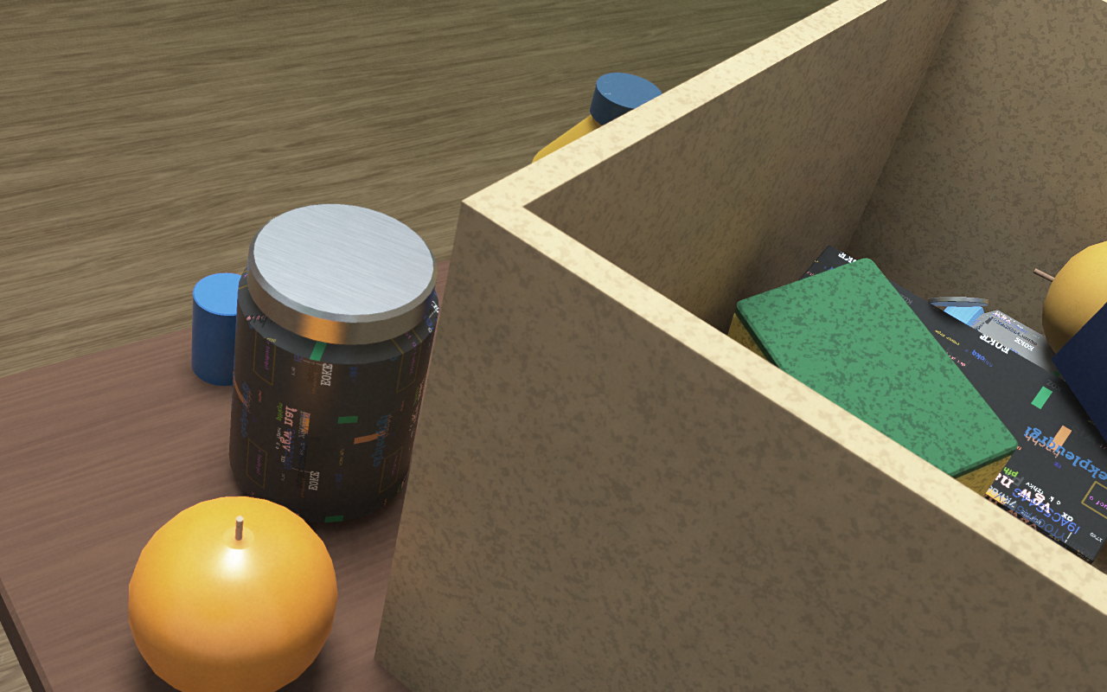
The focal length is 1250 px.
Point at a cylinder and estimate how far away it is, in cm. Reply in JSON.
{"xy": [214, 328], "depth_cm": 55.7}
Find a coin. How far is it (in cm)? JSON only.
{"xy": [958, 302], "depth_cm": 53.1}
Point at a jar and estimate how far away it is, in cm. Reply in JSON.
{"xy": [330, 360], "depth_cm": 46.5}
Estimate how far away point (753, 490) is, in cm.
32.7
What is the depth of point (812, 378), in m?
0.47
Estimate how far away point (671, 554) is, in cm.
35.7
